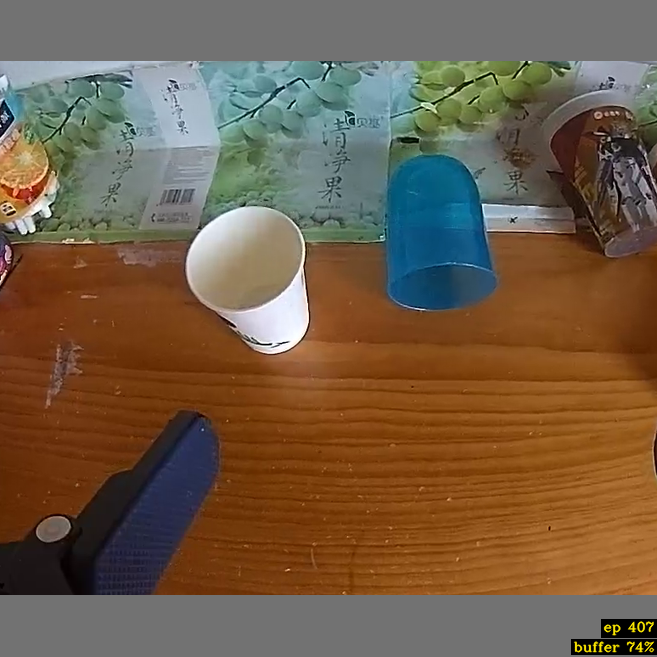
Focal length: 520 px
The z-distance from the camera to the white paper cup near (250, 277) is 329 millimeters.
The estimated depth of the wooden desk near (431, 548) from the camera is 298 millimeters.
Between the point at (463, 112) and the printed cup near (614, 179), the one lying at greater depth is the point at (463, 112).
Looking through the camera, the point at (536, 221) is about 384 millimeters away.
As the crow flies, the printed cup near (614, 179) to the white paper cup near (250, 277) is 264 millimeters.
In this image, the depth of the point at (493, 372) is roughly 340 millimeters.
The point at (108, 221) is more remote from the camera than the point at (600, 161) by 111 millimeters.
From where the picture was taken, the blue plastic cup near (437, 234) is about 323 millimeters away.
